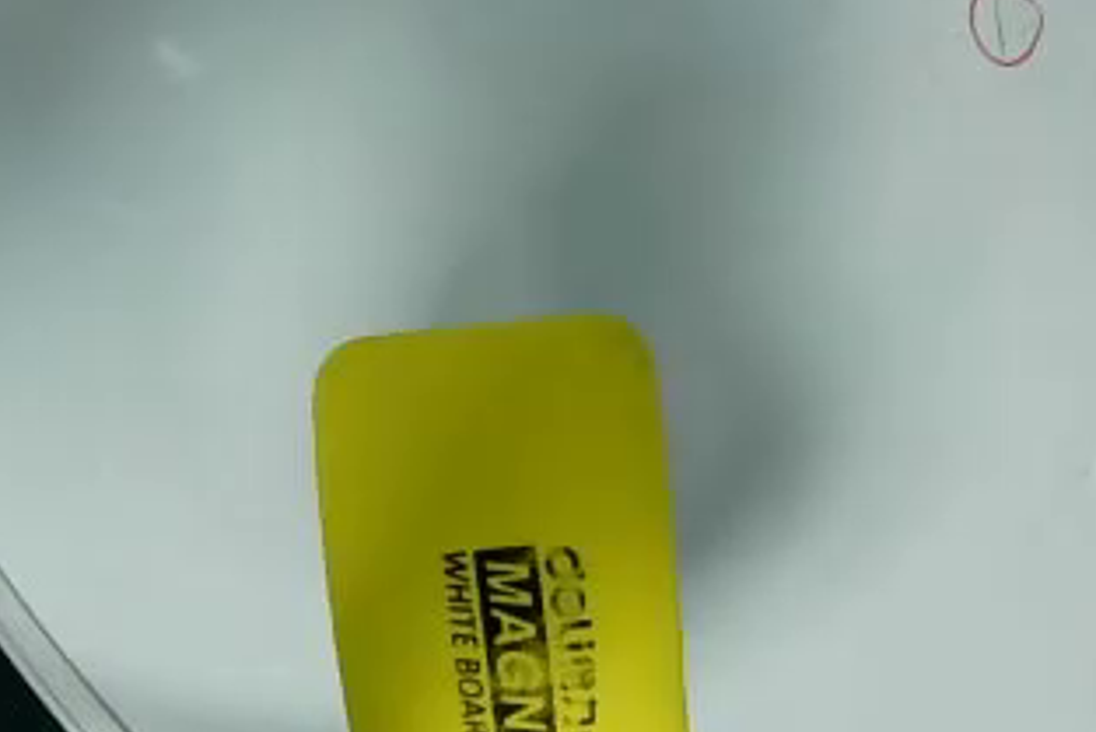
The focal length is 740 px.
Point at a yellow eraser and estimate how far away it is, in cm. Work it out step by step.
Location: (495, 467)
Edges: (346, 692), (680, 659)
Size in the image = √((680 - 346)² + (692 - 659)²) = 336 px
Actual size ≈ 4.7 cm
Depth = focal length × actual size / size in the image = 740 × 4.7 / 336 = 10.4 cm
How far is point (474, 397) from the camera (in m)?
0.10
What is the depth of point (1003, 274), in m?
0.17
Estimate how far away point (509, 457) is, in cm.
10.1
